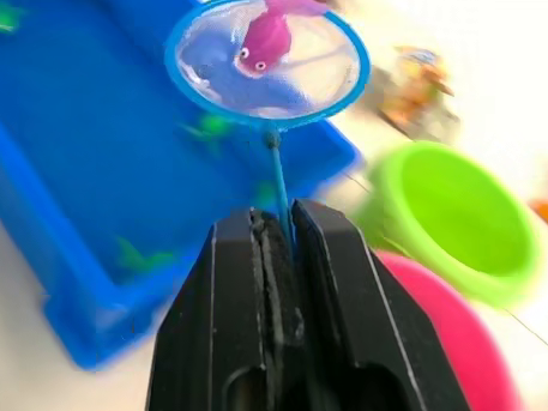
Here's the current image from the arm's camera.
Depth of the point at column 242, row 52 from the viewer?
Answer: about 0.177 metres
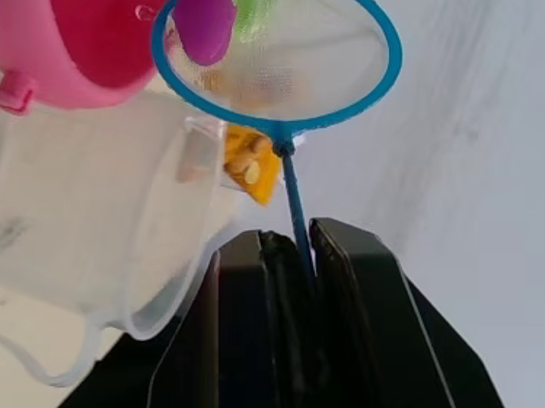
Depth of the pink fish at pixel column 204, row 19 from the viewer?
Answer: about 0.169 metres
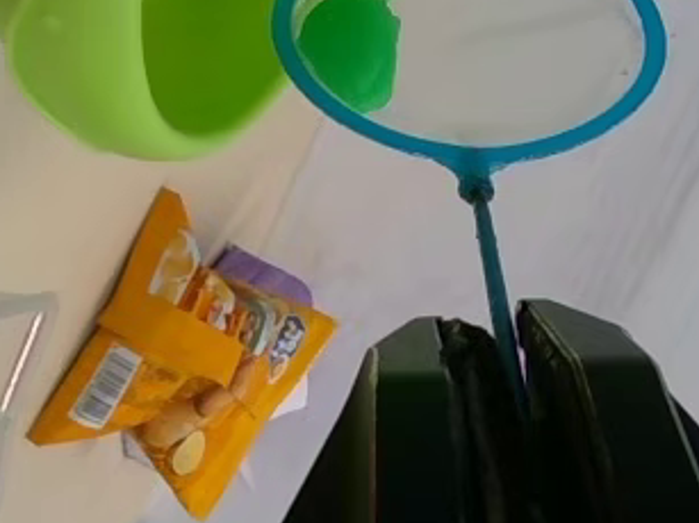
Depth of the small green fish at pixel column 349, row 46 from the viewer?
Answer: about 0.177 metres
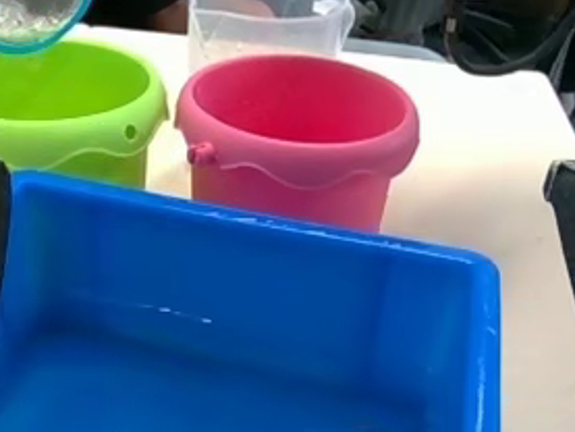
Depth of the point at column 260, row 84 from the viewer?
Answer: about 0.426 metres
